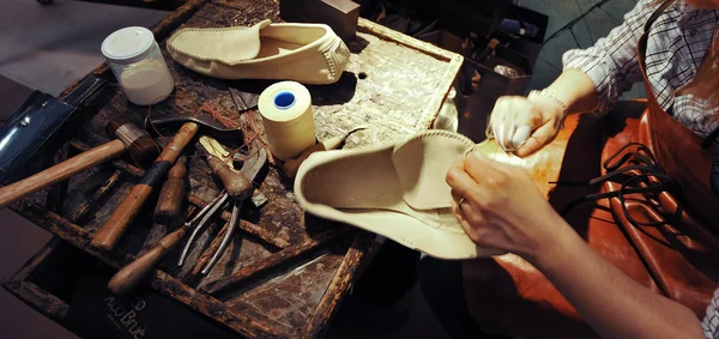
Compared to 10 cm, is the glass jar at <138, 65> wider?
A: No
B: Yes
A

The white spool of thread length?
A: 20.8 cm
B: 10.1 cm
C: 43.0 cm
B

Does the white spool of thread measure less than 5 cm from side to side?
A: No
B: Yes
A

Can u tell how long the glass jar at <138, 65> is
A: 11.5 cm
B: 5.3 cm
A

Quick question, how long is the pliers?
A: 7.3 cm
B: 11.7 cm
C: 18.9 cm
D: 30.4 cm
C

